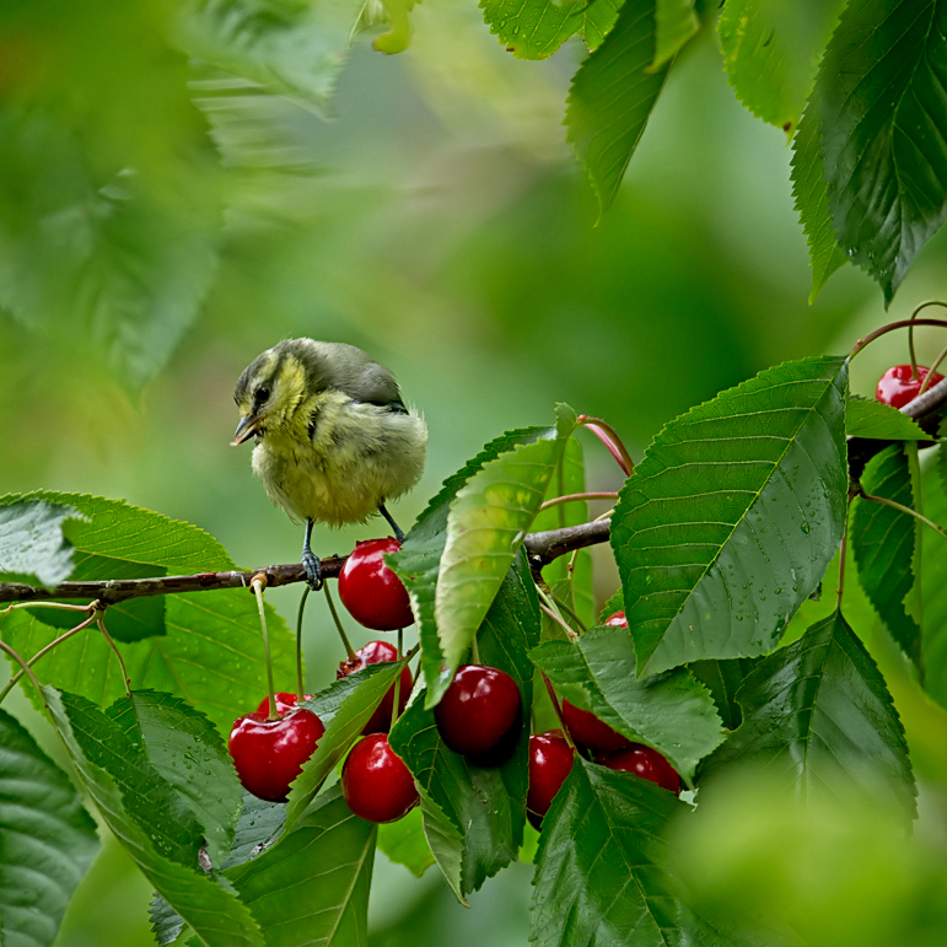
The maximum extent of the red cherry seen at (547, 771) is roughly 23 mm.
The green leaf seen at (735, 516) has a width of 46 mm.
In this image, the depth of the green leaf seen at (735, 516) is roughly 389 mm.
Measured in 3D, the distance from the red cherry seen at (547, 771) to the cherry stem seen at (267, 651) is 74 mm.
